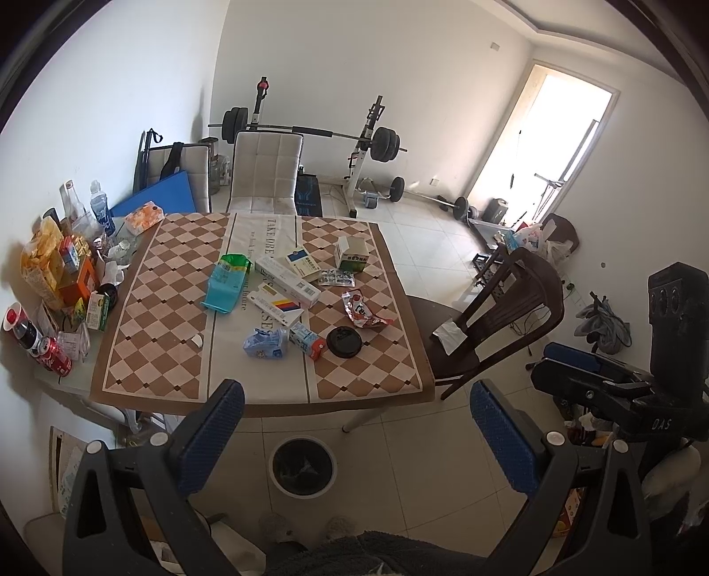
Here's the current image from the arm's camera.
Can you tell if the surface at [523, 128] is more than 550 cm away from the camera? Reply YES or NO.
NO
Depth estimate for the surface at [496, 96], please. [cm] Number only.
214
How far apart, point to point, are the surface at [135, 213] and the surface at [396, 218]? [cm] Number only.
239
